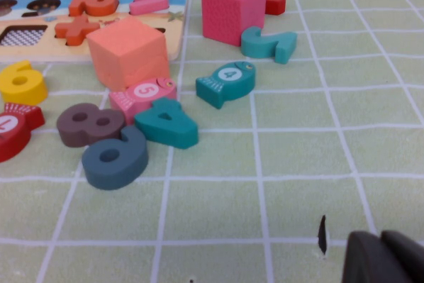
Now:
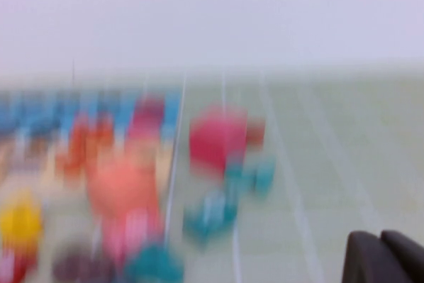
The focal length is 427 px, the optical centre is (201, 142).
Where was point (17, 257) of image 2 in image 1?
[20, 114]
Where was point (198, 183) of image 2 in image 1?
[212, 55]
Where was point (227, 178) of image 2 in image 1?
[243, 50]
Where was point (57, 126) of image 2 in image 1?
out of view
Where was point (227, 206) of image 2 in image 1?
[244, 72]
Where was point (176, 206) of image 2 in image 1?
[188, 76]
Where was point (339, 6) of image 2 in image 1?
out of view
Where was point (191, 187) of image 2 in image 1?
[204, 59]
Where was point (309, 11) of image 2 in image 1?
out of view
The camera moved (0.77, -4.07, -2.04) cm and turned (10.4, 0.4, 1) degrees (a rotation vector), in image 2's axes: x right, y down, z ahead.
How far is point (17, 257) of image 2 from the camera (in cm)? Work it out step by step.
Match in image 1: (20, 114)
Lens distortion: small
With the camera's turn undone = (20, 114) rotated by (-10.4, -0.4, -1) degrees = (16, 195)
Shift in y = 195 - 257 = -62 px
Pixels from centre = 195 - 142 = 53 px
Depth = (focal length * move down - pixels from centre * move ahead) / shift = (427 * (-4.07) - 53 * (-2.04)) / (-62) = (-1737.89 - (-108.12)) / (-62) = -1629.77 / (-62) = 26.3 cm
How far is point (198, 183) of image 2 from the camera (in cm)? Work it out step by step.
Match in image 1: (212, 55)
Lens distortion: small
With the camera's turn undone = (212, 55) rotated by (-10.4, -0.4, -1) degrees = (208, 134)
Shift in y = 134 - 183 = -49 px
Pixels from centre = 134 - 142 = -8 px
Depth = (focal length * move down - pixels from centre * move ahead) / shift = (427 * (-4.07) - (-8) * (-2.04)) / (-49) = (-1737.89 - 16.32) / (-49) = -1754.21 / (-49) = 35.8 cm
